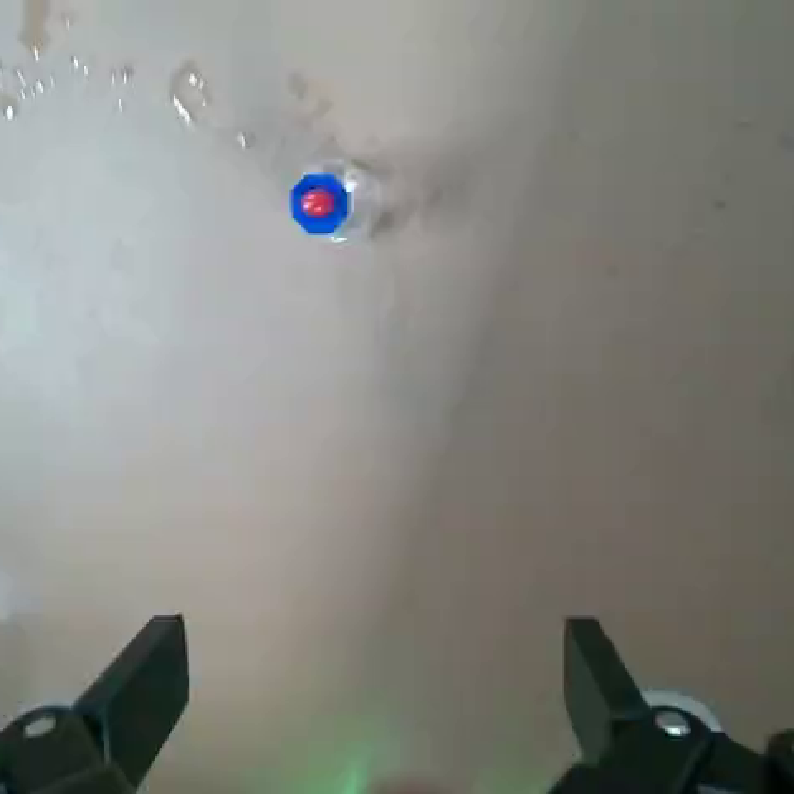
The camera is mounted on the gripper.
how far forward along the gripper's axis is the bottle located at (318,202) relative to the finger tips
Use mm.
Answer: The approach depth from the fingertips to the bottle located at (318,202) is about 230 millimetres.
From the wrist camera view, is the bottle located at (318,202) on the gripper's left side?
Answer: Yes
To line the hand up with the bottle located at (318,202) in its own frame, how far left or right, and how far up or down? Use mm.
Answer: To center the bottle located at (318,202) on the tool axis, the gripper moves 48 millimetres to the left and 142 millimetres up.
